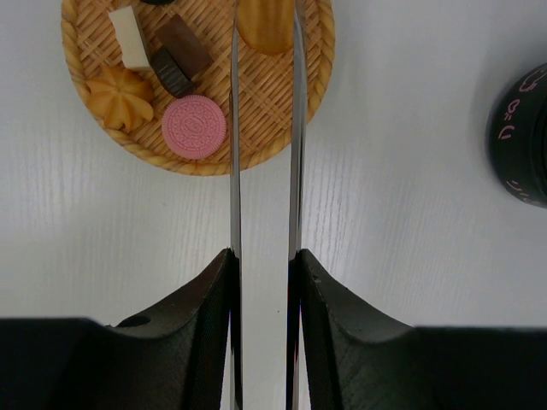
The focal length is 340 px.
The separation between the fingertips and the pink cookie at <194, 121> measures 12 cm.
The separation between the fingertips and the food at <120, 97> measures 15 cm.
